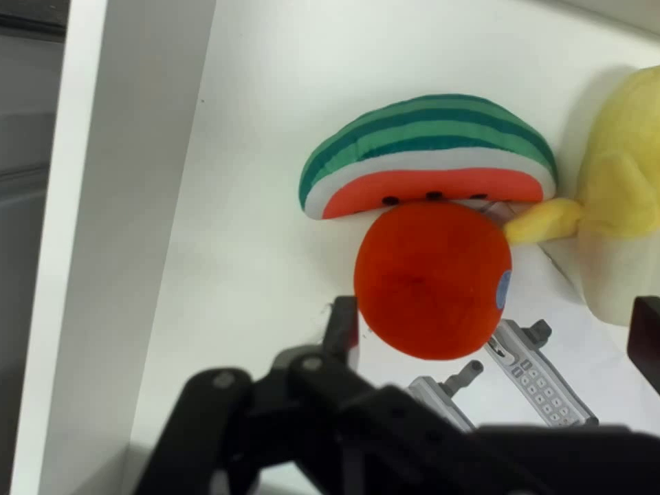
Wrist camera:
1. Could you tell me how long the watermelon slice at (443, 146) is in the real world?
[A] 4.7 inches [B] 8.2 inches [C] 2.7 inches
[A] 4.7 inches
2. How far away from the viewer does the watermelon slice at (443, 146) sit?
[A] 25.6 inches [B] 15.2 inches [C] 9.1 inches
[C] 9.1 inches
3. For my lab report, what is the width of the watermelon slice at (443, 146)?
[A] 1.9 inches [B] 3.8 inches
[A] 1.9 inches
